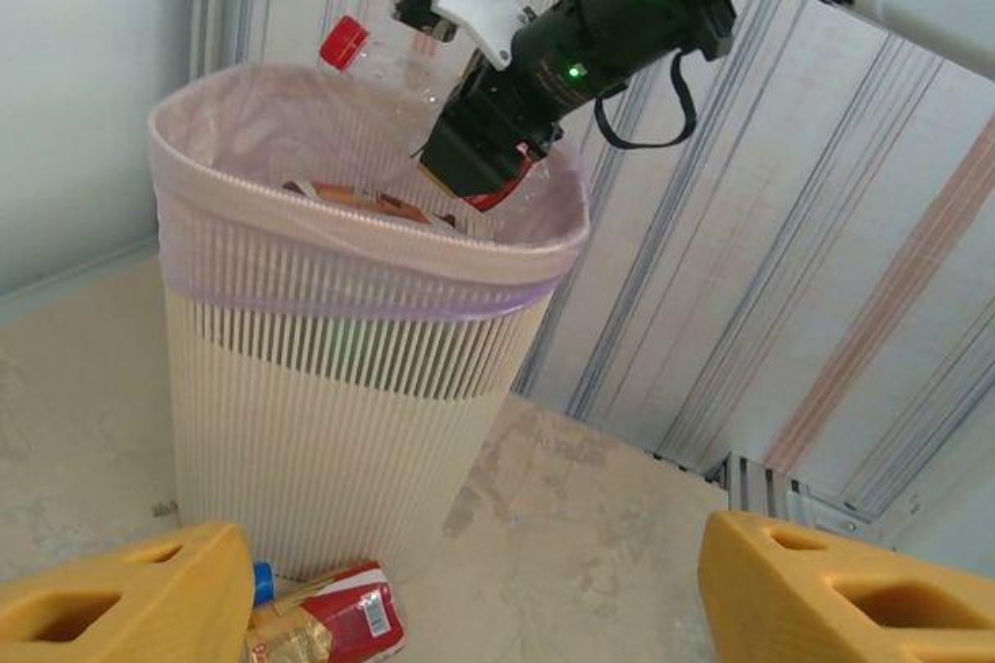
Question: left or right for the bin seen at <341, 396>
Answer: From what I can see, left.

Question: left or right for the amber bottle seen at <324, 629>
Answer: From what I can see, left.

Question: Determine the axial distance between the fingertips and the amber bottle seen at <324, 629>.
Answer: Approximately 0.183m.

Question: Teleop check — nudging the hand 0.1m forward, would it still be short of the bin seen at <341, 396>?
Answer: yes

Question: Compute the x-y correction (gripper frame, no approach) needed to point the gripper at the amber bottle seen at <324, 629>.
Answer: You'd move 0.084m to the left and 0.260m down.

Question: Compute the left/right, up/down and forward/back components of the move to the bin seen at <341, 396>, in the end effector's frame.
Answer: It's 0.071m to the left, 0.127m down and 0.228m forward in the gripper's frame.

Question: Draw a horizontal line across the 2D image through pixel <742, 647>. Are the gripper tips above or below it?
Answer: The gripper tips appear above pixel <742, 647> in the 2D image.

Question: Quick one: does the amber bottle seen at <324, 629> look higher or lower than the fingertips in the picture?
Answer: The amber bottle seen at <324, 629> is lower in the picture.

